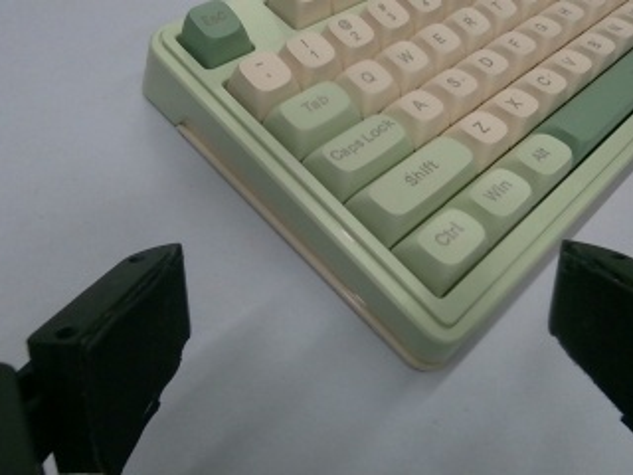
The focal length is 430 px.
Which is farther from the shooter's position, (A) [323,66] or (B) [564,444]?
(A) [323,66]

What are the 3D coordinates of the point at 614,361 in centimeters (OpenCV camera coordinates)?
(5.3, 2.2, 7.5)

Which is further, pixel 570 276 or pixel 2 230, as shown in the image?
pixel 2 230

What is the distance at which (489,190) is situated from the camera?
0.12 m

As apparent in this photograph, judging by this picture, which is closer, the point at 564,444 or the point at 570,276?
the point at 570,276

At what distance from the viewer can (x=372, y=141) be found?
129mm

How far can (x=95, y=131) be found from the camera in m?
0.16

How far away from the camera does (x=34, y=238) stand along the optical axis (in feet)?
0.45

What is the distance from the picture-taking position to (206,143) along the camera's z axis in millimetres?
152

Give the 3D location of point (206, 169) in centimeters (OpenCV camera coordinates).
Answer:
(-4.0, -2.5, 15.7)

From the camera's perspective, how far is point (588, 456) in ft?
0.37

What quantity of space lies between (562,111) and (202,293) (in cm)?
13.5

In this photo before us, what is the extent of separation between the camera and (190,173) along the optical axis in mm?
155

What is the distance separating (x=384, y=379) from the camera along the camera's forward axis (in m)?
0.12

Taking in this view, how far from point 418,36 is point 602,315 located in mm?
120

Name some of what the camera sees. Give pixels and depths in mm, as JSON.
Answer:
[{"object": "keyboard", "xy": [420, 187], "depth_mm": 121}]

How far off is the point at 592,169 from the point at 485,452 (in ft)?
0.32

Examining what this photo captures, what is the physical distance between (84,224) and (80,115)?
0.170 feet
